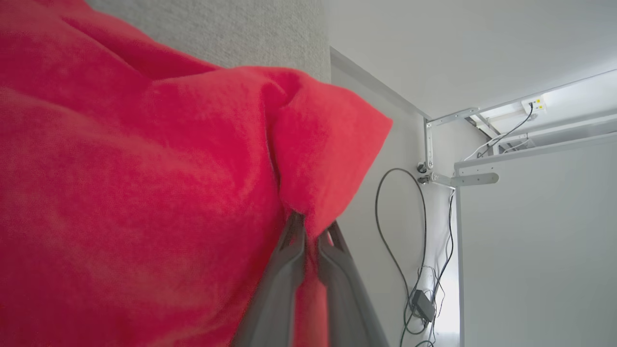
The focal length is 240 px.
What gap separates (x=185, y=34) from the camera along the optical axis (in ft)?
0.479

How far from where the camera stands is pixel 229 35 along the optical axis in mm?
170

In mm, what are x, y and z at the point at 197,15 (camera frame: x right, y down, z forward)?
(-73, -104, 154)

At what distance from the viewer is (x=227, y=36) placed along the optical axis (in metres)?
0.169

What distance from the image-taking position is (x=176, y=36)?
0.142 metres

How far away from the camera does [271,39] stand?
8.06 inches

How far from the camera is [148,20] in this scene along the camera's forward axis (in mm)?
132

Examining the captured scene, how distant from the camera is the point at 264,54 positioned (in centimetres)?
19.5

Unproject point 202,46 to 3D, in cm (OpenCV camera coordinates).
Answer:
(-6.8, -8.2, 15.3)

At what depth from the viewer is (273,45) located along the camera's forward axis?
20.5 centimetres

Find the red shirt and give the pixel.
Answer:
(144,193)
